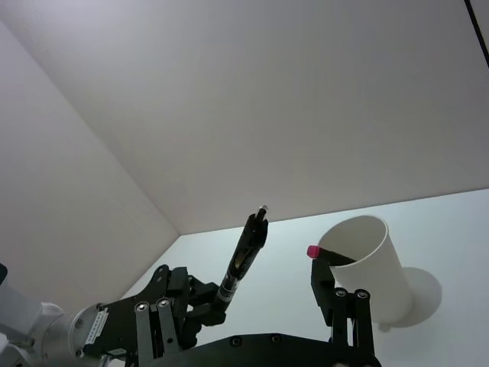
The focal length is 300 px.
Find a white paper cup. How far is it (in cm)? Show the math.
Pixel: (361, 238)
Opposite edges: (346, 220), (394, 322)
Size in the image = √((394 - 346)² + (322 - 220)²) = 113 px
True size ≈ 13.4 cm
Depth = focal length × true size / size in the image = 300 × 13.4 / 113 = 35.6 cm
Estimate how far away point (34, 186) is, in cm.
75.2
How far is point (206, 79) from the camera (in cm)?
59.0
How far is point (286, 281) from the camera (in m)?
0.54
